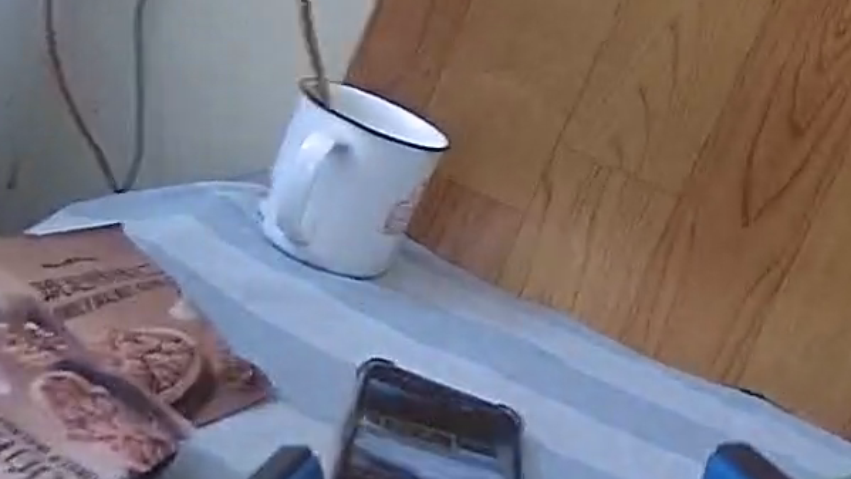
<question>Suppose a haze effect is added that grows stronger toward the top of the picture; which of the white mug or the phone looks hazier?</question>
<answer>the white mug</answer>
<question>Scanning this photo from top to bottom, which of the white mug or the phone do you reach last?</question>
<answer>the phone</answer>
